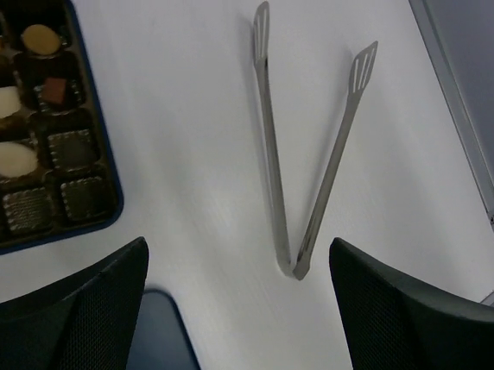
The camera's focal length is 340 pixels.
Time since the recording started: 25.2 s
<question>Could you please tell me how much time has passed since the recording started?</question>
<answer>25.2 seconds</answer>
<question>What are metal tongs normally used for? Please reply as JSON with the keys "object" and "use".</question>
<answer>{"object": "metal tongs", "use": "gripping and lifting items such as food"}</answer>
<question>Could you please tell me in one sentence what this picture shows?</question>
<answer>A pair of metal tongs lies open on a white surface, with a dark compartmented tray holding small brown and cream pieces at the left, part of a dark blue object at the bottom, and two black gripper fingers in the foreground.</answer>
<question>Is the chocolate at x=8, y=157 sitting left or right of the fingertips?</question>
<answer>Left, I think.</answer>
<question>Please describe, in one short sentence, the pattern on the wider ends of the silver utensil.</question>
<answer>The wider ends have narrow lengthwise slots.</answer>
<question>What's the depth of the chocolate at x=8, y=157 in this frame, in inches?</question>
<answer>Close to 9.9 inches.</answer>
